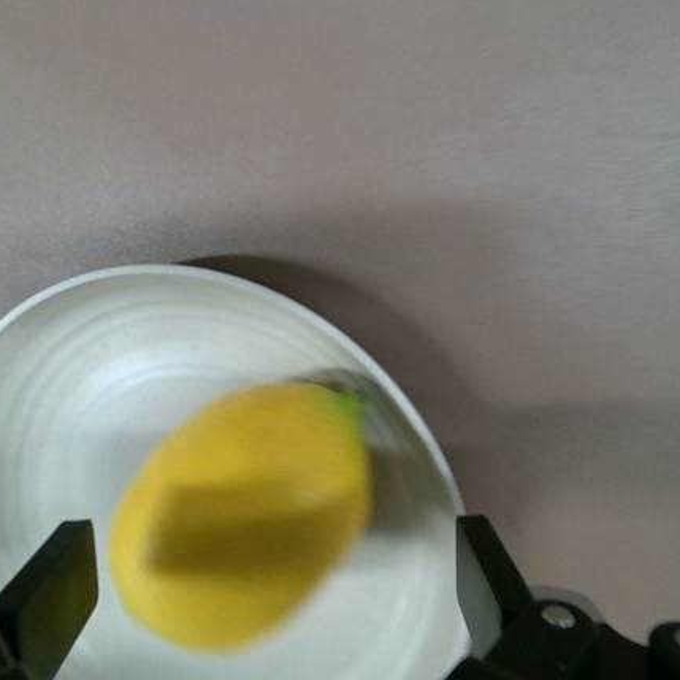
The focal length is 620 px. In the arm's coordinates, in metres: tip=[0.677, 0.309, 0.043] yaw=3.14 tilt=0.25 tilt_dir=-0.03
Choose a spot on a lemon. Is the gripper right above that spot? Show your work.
Lemon: pixel (243, 528)
Going straight down, the gripper lands at: (277, 525)
Offset right in the image ~ -0.005 m
Offset up in the image ~ 0.005 m
Image right, in the arm's axes = (cos(yaw), sin(yaw)) = (cos(3.14), sin(3.14)) = (-1.000, 0.002)
Image up, in the arm's axes = (-sin(yaw), cos(yaw)) = (-0.002, -1.000)
Move = offset right * image right + offset up * image up = -0.005 * (-1.000, 0.002) + 0.005 * (-0.002, -1.000) = (0.005, -0.005) m
New position = tip + move = (0.677, 0.309) + (0.005, -0.005) = (0.682, 0.304) m
Distance to move = sqrt(0.005**2 + (-0.005)**2) = 0.007 m
Lined up (within 0.02 m)? 0.007 < 0.02, so yes
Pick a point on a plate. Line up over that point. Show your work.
Plate: pixel (43, 412)
Going straight down, the gripper lands at: (277, 525)
Offset right in the image ~ -0.094 m
Offset up in the image ~ 0.017 m
Image right, in the arm's axes = (cos(yaw), sin(yaw)) = (cos(3.14), sin(3.14)) = (-1.000, 0.002)
Image up, in the arm's axes = (-sin(yaw), cos(yaw)) = (-0.002, -1.000)
Move = offset right * image right + offset up * image up = -0.094 * (-1.000, 0.002) + 0.017 * (-0.002, -1.000) = (0.094, -0.017) m
New position = tip + move = (0.677, 0.309) + (0.094, -0.017) = (0.771, 0.292) m
Distance to move = sqrt(0.094**2 + (-0.017)**2) = 0.096 m
Lined up to begin with (within 0.02 m)? 0.096 >= 0.02, so no
